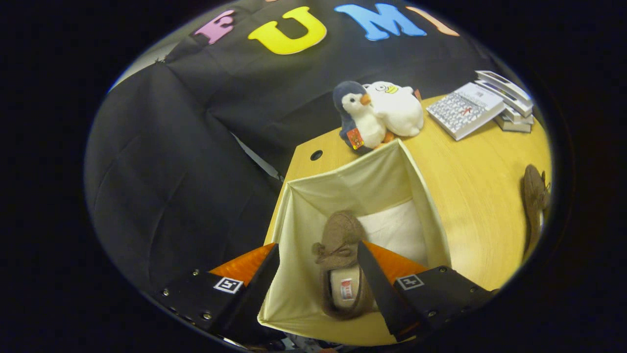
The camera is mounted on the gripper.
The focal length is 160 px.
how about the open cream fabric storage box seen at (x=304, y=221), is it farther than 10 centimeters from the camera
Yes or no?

Yes

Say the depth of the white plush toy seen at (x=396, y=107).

32.7 centimeters

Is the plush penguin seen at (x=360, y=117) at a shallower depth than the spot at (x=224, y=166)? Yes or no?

Yes

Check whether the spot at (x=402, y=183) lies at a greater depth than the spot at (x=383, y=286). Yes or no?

Yes

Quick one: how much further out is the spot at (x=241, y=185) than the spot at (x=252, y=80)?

21.6 centimeters

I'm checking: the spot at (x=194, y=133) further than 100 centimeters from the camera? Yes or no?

No

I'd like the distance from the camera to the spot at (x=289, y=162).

95.1 centimeters

